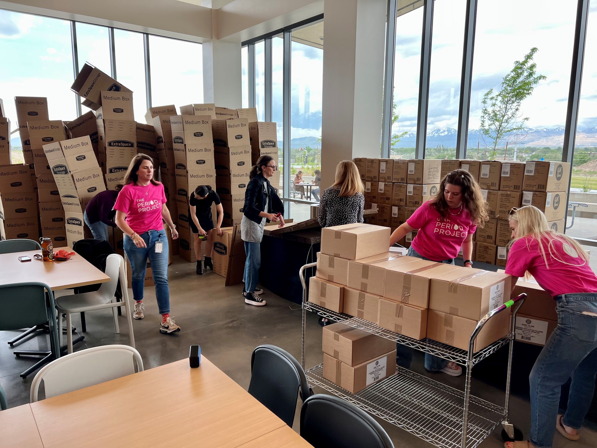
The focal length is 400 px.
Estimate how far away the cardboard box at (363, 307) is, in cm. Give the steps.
Edge pixels: (343, 299), (378, 310)
Actual size: about 21.1 cm
Size in pixels = sqrt((378 - 343)^2 + (310 - 299)^2) = 37 px
Distance = focal length * actual size / size in pixels = 400 * 21.1 / 37 = 228.1 cm
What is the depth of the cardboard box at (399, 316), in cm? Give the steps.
Edge pixels: (378, 313), (426, 325)
Actual size: about 26.4 cm
Size in pixels = sqrt((426 - 378)^2 + (325 - 313)^2) = 49 px
Distance = focal length * actual size / size in pixels = 400 * 26.4 / 49 = 215.5 cm
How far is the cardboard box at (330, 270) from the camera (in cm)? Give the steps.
Edge pixels: (316, 264), (347, 272)
Actual size: about 20.2 cm
Size in pixels = sqrt((347 - 316)^2 + (272 - 264)^2) = 32 px
Distance = focal length * actual size / size in pixels = 400 * 20.2 / 32 = 252.5 cm
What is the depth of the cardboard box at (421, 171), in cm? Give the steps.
Edge pixels: (407, 171), (440, 171)
Actual size: about 35.5 cm
Size in pixels = 440 - 407 = 33 px
Distance = focal length * actual size / size in pixels = 400 * 35.5 / 33 = 430.3 cm
